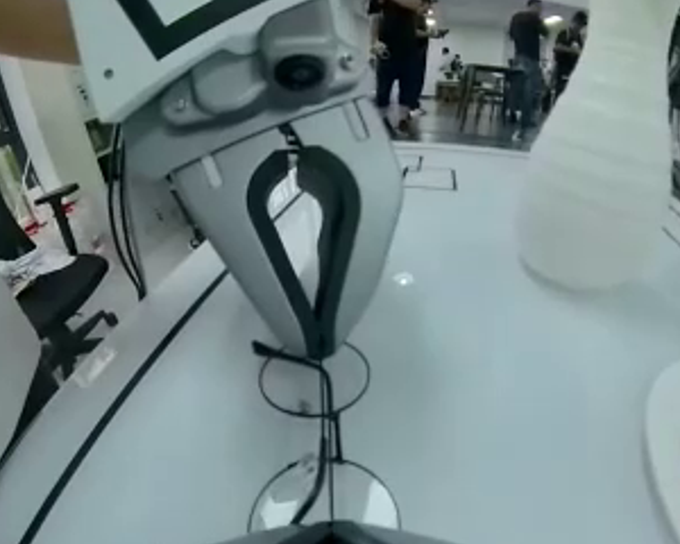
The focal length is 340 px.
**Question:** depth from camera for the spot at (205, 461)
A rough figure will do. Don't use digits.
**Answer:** twelve centimetres

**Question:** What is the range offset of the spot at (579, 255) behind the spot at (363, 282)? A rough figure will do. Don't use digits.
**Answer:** four centimetres

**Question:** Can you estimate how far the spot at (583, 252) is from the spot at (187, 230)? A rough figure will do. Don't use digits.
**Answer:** two hundred forty-three centimetres

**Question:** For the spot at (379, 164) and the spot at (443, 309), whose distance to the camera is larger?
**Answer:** the spot at (443, 309)

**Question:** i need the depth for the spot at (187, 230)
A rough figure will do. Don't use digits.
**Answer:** two hundred twenty-nine centimetres

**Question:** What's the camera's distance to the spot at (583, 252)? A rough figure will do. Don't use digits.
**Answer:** nineteen centimetres

